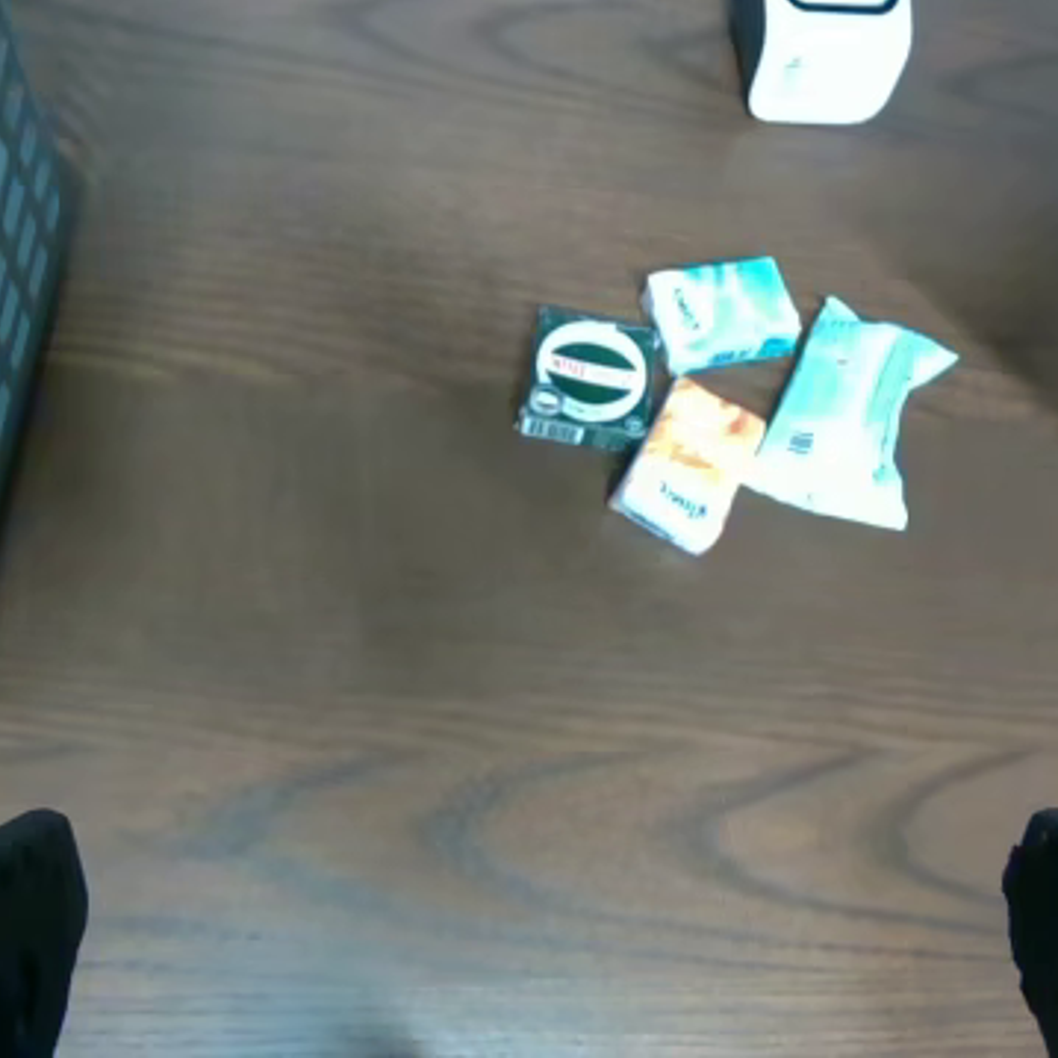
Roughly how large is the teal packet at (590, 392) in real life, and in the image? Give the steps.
Physical size ≈ 6.6 cm
Endpoints: (580, 444), (605, 320)
Size in pixels = sqrt((605 - 580)^2 + (444 - 320)^2) = 126 px
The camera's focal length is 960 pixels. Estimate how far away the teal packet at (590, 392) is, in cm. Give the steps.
Distance = focal length * physical size / size in pixels = 960 * 6.6 / 126 = 50.3 cm
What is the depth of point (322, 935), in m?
0.399
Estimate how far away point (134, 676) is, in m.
0.423
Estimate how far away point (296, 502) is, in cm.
46.1
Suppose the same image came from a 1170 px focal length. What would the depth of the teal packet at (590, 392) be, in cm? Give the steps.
Distance = focal length * physical size / size in pixels = 1170 * 6.6 / 126 = 61.3 cm
